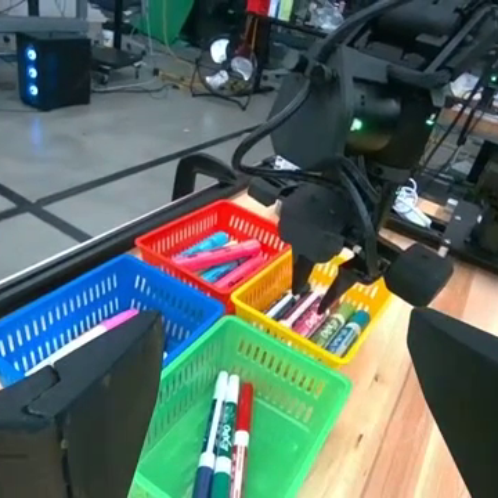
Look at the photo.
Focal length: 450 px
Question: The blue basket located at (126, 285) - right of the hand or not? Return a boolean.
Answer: False

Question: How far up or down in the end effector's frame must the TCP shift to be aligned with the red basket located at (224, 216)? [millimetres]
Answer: It's 89 millimetres down.

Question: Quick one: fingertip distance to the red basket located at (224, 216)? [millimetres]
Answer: roughly 445 millimetres

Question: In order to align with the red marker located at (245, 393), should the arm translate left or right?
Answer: Left, I think.

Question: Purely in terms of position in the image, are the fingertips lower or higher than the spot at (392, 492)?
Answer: The fingertips are higher in the image.

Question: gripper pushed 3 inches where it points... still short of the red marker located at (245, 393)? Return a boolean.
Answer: True

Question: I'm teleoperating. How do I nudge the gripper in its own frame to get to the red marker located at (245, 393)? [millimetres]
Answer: You'd move 15 millimetres left, 174 millimetres down and 204 millimetres forward.

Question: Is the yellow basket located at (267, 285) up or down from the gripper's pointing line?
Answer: The gripper should go down.

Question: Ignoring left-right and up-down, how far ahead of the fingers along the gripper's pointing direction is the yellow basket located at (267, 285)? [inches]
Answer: Estimated 12.7 inches.

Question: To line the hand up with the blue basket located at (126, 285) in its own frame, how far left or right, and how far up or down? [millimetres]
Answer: Shift 126 millimetres left and 114 millimetres down.

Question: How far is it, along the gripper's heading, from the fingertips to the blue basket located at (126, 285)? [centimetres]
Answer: 28.2 centimetres along the approach axis.

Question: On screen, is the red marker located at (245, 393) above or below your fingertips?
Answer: In the photo, the red marker located at (245, 393) is below the fingertips.

